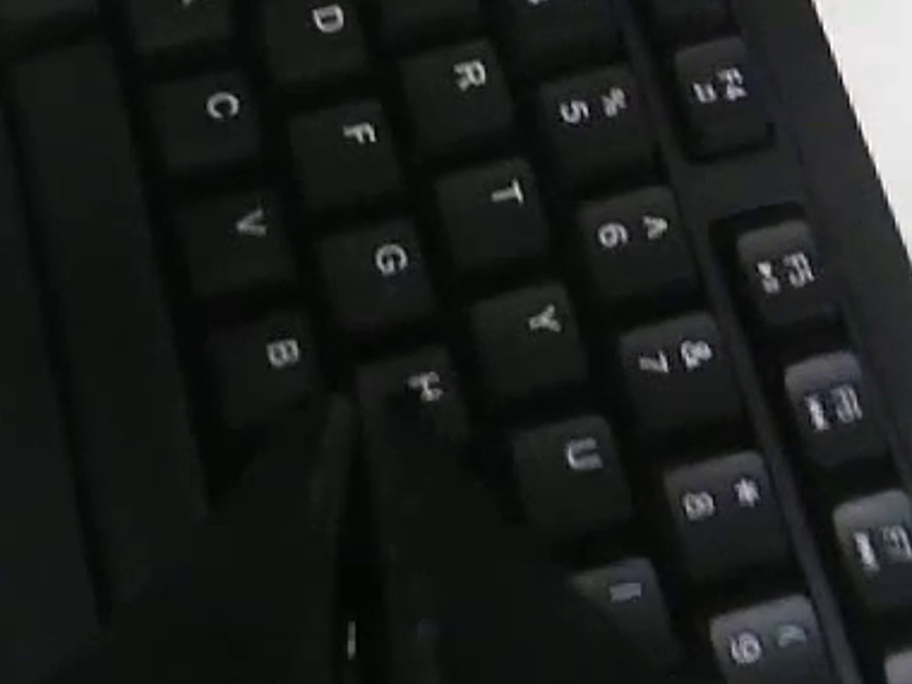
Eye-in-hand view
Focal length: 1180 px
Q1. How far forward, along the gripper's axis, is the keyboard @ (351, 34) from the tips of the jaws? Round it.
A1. 3 in

